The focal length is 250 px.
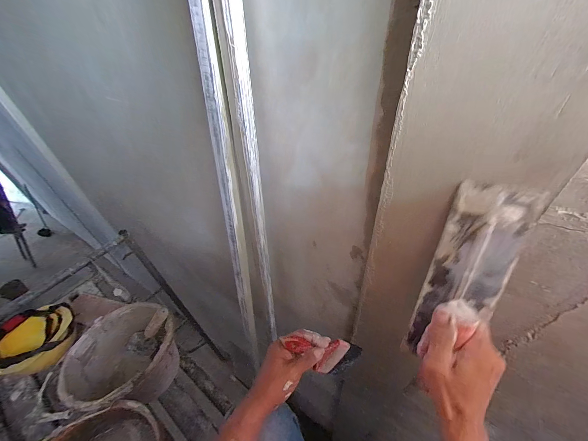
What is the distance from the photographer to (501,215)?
11.12 inches

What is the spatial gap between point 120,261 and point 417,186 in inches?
68.62

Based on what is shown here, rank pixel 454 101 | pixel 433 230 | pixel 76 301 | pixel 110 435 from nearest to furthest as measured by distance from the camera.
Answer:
pixel 454 101
pixel 433 230
pixel 110 435
pixel 76 301

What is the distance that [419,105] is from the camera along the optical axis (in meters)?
0.271

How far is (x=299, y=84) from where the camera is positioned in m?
0.391

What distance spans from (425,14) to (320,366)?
0.525m

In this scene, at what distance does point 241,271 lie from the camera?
27.50 inches

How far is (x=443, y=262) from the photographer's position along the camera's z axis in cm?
33.6

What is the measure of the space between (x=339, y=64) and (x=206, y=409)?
39.03 inches

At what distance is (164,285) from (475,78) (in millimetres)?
2032

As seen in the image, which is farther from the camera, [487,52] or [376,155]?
[376,155]

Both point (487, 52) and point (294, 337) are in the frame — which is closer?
point (487, 52)

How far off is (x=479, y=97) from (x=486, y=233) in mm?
152

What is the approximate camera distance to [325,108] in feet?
1.298

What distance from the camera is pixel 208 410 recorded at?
78.5cm

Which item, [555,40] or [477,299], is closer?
[555,40]

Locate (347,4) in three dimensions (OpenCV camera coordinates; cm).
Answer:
(6.4, -25.9, 29.8)

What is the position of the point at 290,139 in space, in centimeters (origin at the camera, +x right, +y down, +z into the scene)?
(-0.7, -15.2, 47.1)

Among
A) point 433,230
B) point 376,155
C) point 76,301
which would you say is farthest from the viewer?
point 76,301

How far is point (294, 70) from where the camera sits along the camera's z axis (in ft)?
1.252

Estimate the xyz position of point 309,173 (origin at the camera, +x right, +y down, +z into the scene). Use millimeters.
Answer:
(30, -94, 497)

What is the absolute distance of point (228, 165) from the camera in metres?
0.496

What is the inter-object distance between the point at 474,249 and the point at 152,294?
2.033 meters
